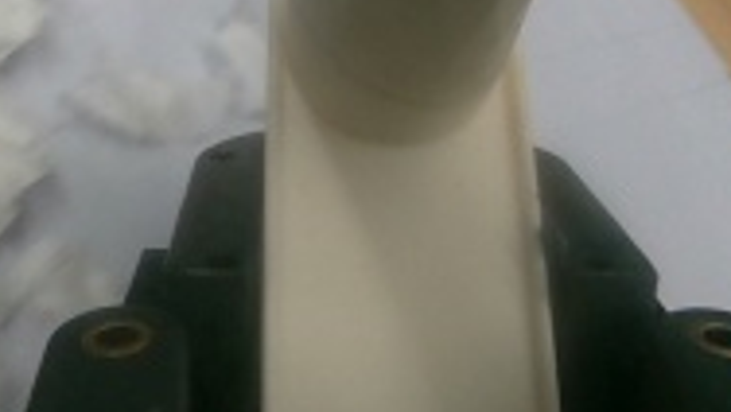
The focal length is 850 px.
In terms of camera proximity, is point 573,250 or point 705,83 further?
point 705,83

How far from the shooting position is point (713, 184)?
31.4 cm

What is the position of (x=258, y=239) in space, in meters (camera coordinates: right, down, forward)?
(-0.011, 0.003, 0.088)

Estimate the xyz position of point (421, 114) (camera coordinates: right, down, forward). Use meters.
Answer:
(0.006, -0.010, 0.093)

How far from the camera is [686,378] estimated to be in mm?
70

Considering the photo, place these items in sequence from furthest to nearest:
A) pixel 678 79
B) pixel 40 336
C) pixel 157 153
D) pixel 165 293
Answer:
1. pixel 678 79
2. pixel 157 153
3. pixel 40 336
4. pixel 165 293

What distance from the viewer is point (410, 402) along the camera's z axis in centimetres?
7.9

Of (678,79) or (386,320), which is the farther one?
(678,79)

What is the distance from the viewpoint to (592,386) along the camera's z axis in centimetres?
8.2

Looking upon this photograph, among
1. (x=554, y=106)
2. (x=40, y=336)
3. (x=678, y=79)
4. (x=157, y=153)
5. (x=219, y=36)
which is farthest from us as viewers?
(x=678, y=79)

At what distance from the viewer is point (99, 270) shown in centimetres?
19.7

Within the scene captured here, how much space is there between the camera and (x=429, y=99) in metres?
0.09

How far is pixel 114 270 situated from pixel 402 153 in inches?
4.95

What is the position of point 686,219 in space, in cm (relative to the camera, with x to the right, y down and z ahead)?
(10.9, 0.4, 29.8)

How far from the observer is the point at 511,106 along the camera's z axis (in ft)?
0.32

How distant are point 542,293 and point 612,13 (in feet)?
0.91

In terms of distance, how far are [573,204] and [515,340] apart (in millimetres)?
19

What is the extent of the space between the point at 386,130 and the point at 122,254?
0.415ft

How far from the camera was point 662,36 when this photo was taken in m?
0.34

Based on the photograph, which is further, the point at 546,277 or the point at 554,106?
the point at 554,106

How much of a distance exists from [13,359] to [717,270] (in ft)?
0.74

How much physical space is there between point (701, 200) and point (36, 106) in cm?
22.5

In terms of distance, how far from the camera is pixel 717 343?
0.08m
